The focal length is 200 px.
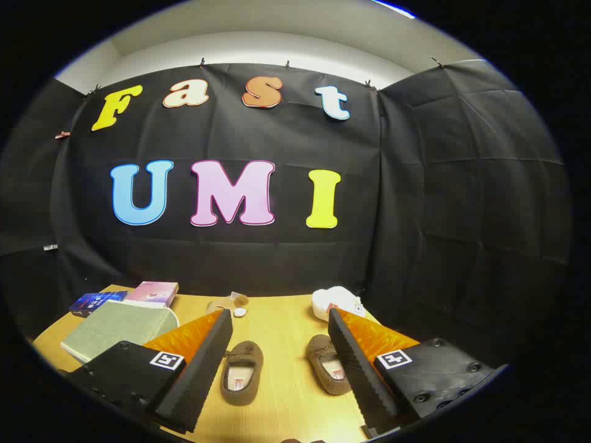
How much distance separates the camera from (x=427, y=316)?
0.690 m

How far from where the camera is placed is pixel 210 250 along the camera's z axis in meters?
0.807

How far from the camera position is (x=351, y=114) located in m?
0.964

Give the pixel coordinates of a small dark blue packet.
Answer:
(95, 302)

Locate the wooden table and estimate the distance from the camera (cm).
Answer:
[279,326], 55.8 cm

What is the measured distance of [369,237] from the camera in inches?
40.63

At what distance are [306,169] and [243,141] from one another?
321 millimetres

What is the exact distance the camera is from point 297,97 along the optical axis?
0.866 m

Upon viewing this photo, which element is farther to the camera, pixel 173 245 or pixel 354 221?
pixel 354 221

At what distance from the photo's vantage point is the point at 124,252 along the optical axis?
0.708 metres

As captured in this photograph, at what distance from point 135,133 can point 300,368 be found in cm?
122.8

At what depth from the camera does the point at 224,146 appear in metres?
0.791

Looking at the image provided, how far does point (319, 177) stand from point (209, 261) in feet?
2.172

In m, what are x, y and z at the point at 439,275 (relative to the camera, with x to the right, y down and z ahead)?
(0.644, 0.265, 0.696)

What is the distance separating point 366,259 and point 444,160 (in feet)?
2.382

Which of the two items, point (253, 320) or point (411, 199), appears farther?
point (411, 199)

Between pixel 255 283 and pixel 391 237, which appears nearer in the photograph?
pixel 255 283

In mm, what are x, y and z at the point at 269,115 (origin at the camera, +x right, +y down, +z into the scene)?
(-116, -584, 836)

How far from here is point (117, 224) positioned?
680mm

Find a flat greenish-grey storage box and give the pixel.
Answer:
(119,329)
